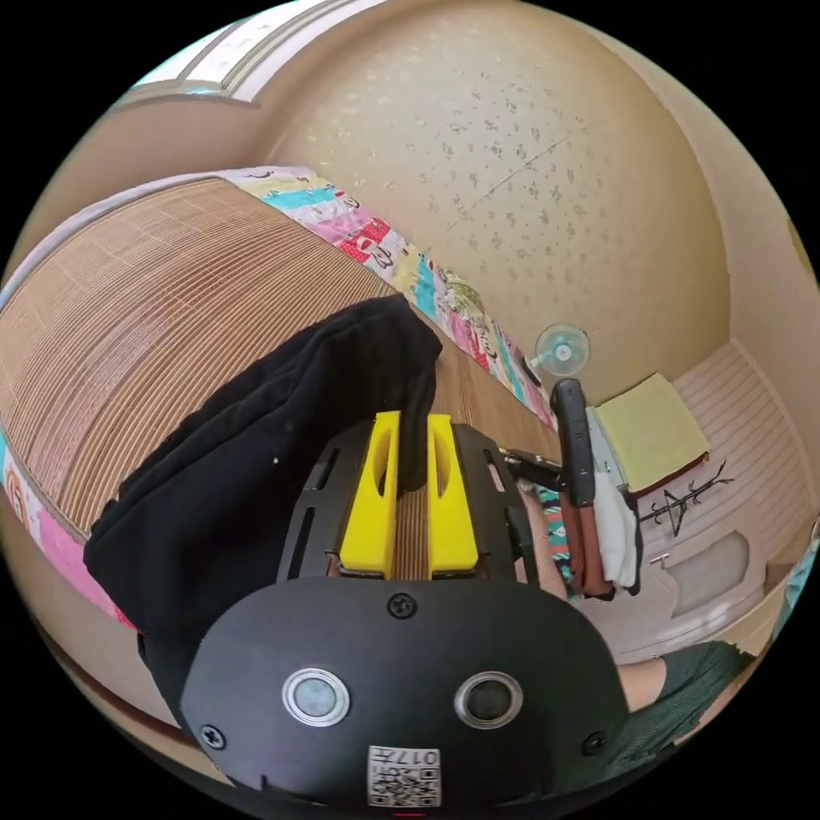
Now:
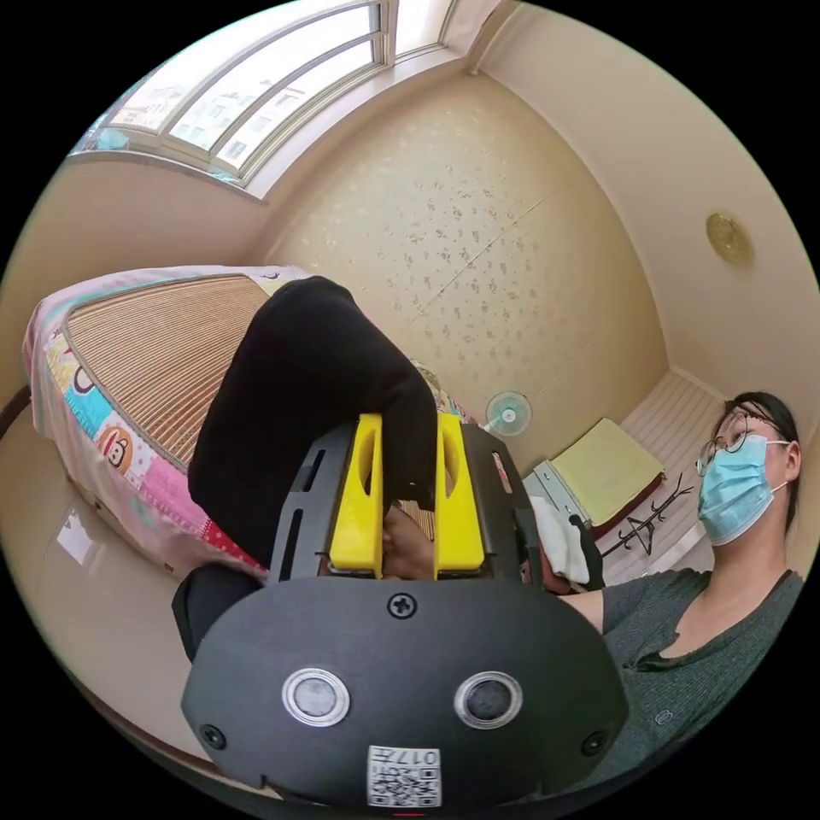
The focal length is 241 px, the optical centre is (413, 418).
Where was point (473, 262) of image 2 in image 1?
[532, 163]
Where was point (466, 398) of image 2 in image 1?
[514, 326]
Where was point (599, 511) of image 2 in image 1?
[637, 475]
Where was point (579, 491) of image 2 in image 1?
[621, 448]
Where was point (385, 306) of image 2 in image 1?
[418, 206]
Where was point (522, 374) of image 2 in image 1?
[581, 305]
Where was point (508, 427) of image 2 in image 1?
[560, 366]
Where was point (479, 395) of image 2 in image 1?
[529, 323]
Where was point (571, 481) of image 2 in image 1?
[614, 435]
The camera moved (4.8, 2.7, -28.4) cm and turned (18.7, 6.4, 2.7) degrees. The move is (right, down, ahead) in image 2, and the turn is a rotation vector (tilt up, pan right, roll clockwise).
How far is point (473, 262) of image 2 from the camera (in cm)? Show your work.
In image 1: (532, 163)
Lens distortion: too large to triangulate
Depth by eye ≈ 153.8 cm
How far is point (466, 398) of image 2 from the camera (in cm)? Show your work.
In image 1: (514, 326)
Lens distortion: too large to triangulate
Depth by eye ≈ 205.6 cm
